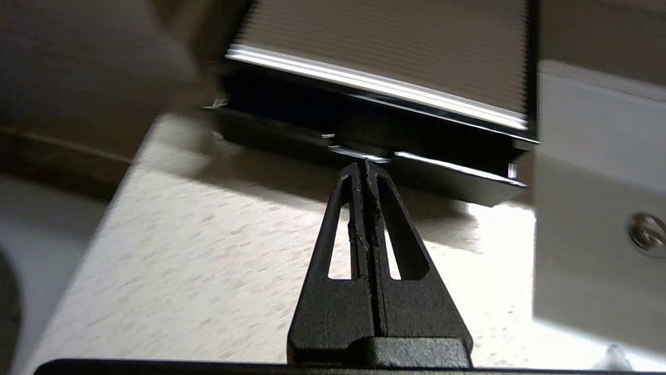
From the lens, the spot at column 469, row 97 is about 22.2 cm away.
Of the pair the spot at column 173, row 330 and the spot at column 570, row 83, the one farther out is the spot at column 570, row 83.
The range from the camera to the spot at column 556, row 16 is 33.4 cm.
The actual distance between the spot at column 469, row 97 and the spot at column 456, row 63 is close to 2.9 cm.
The distance between the lens and the spot at column 456, row 63 is 23.2 cm.
The actual distance between the spot at column 556, row 16 and the spot at column 233, row 123 is close to 33.4 cm.
The spot at column 459, row 175 and the spot at column 570, row 83 sit about 20.8 cm from each other.
